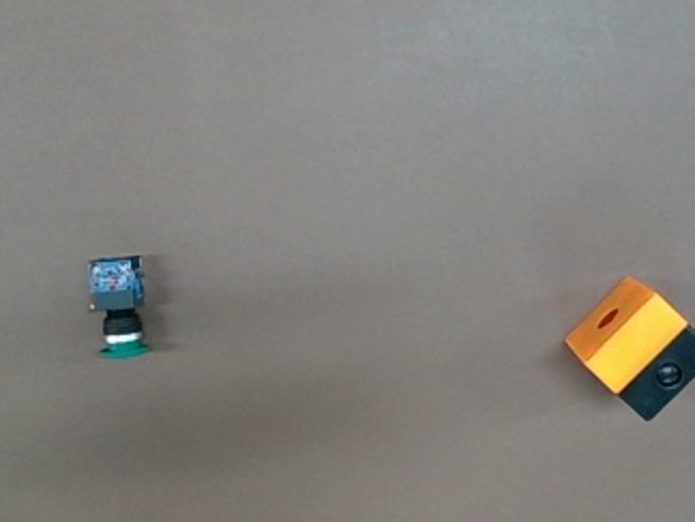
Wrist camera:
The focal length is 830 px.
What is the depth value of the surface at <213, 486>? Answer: Estimated at 27.2 inches.
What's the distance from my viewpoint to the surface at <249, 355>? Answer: Roughly 26.5 inches.
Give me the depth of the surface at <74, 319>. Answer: 26.7 inches.
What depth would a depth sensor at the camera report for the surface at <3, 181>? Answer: Estimated at 26.2 inches.
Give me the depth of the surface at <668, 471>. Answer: 26.3 inches from the camera.
